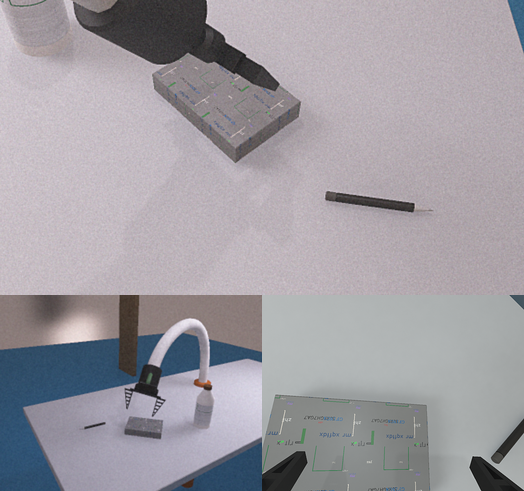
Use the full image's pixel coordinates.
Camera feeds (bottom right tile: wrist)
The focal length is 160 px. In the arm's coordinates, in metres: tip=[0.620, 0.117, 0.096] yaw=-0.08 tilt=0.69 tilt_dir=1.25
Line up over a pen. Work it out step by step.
Pen: pixel (508, 443)
Where the gripper would land if it went straight down: (378, 452)
Gap right in the picture ≈ 0.150 m
Gap up in the picture ≈ 0.010 m
Picture right, in the arm's axes = (cos(yaw), sin(yaw)) = (cos(-0.08), sin(-0.08)) = (0.997, -0.080)
Picture up, in the arm's axes = (-sin(yaw), cos(yaw)) = (0.080, 0.997)
Move = gap right * picture right + gap up * picture up = 0.150 * (0.997, -0.080) + 0.010 * (0.080, 0.997) = (0.150, -0.002) m
Target = tip + move = (0.620, 0.117) + (0.150, -0.002) = (0.770, 0.115) m
Distance to move = sqrt(0.150^2 + (-0.002)^2) = 0.150 m
Lined up to begin with (within 0.02 m)? 0.150 >= 0.02, so no
